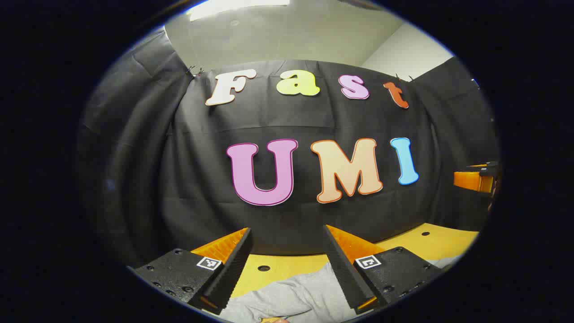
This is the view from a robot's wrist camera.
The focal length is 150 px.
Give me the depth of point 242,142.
597 mm.
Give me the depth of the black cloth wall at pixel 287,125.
613 mm.
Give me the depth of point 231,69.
685 mm.
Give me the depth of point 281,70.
679 mm.
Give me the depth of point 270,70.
679 mm.
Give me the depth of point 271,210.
564 mm.
